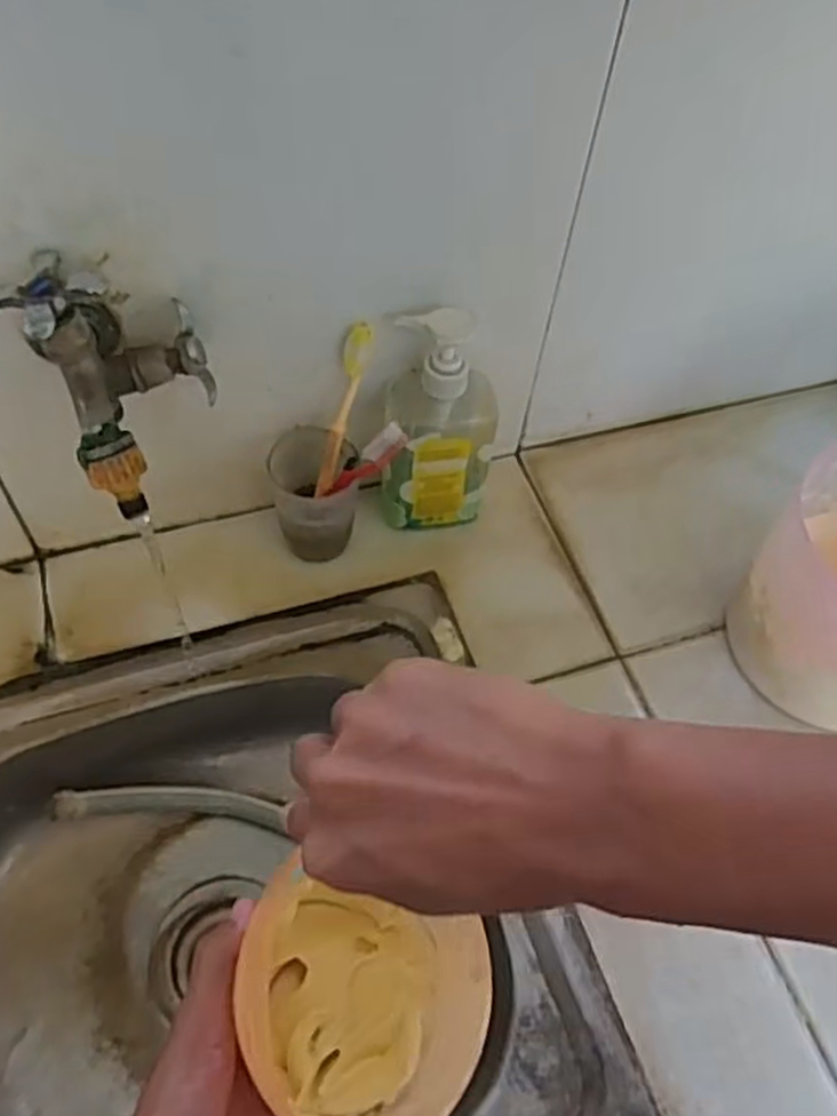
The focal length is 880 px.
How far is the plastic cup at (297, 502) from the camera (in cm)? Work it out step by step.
Opposite edges: (299, 425), (328, 561)
True span ≈ 10.6 cm
Span in pixels = √((328 − 299)² + (561 − 425)²) = 139 px
Depth = focal length × true span ÷ span in pixels = 880 × 10.6 ÷ 139 = 67.1 cm
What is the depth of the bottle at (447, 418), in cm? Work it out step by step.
Opposite edges: (447, 306), (435, 528)
True span ≈ 16.4 cm
Span in pixels = √((447 − 435)² + (528 − 306)²) = 222 px
Depth = focal length × true span ÷ span in pixels = 880 × 16.4 ÷ 222 = 65.0 cm
